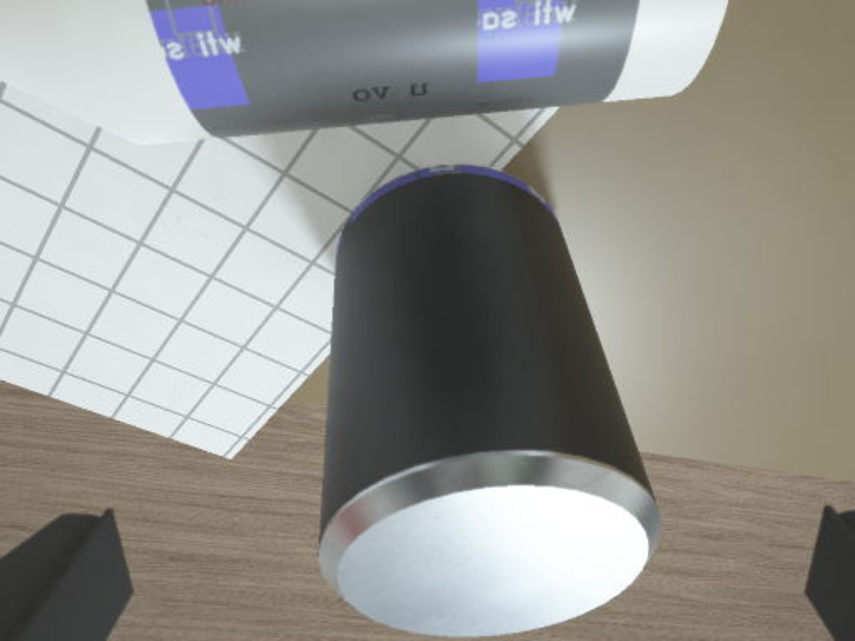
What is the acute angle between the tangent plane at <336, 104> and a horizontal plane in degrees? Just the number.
34
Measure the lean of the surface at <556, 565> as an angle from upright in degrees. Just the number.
90
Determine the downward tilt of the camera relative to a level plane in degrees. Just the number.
47
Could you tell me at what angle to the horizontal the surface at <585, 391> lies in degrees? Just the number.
90
